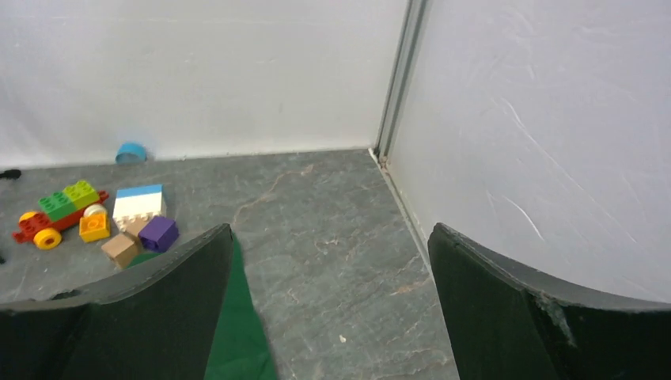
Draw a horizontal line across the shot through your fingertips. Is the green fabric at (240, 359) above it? No.
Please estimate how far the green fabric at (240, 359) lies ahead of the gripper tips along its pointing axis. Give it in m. About 0.014 m.
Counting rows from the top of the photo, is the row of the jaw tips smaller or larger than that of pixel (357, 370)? Smaller.
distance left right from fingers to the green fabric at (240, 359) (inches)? 4.1 in to the left.
